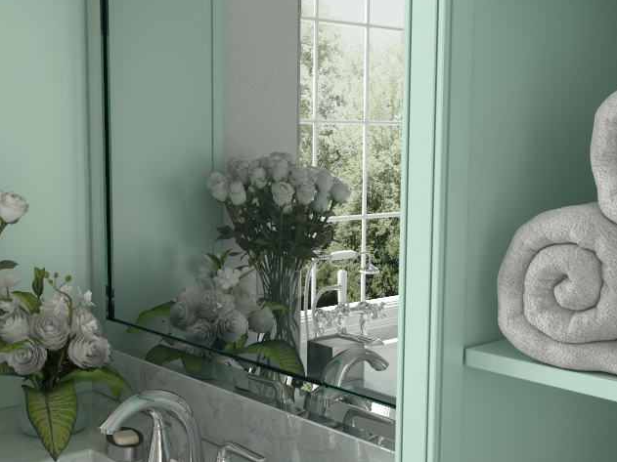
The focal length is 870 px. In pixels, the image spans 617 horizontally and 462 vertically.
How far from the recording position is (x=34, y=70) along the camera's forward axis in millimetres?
2125

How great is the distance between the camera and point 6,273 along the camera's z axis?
6.92 ft

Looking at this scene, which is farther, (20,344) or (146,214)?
(146,214)

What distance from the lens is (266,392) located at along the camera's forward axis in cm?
176

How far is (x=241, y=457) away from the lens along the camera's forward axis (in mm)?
1835

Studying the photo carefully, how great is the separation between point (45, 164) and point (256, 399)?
852mm

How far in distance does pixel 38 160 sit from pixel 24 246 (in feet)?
0.72

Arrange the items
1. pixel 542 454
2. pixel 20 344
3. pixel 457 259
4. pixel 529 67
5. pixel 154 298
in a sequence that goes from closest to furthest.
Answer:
pixel 457 259 < pixel 529 67 < pixel 542 454 < pixel 20 344 < pixel 154 298

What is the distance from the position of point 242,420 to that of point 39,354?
0.48 metres

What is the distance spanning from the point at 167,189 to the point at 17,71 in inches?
19.6

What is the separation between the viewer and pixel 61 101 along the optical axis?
2179mm

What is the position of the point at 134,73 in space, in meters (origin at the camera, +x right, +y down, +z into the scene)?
(-0.42, -0.38, 2.08)

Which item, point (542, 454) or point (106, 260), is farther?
point (106, 260)

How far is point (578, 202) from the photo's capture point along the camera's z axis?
1.05 m

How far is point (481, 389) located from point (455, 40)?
368 millimetres

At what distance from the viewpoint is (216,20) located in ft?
5.99

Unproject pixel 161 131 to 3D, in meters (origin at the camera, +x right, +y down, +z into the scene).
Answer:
(-0.34, -0.23, 2.00)

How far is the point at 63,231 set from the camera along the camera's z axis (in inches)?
87.0

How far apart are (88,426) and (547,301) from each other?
1.44 meters

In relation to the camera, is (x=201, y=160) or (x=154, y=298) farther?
(x=154, y=298)

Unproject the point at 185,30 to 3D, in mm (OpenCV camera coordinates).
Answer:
(-273, -443, 1910)

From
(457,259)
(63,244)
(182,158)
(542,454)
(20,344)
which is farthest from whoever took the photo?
(63,244)

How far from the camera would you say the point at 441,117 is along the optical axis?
0.87 meters
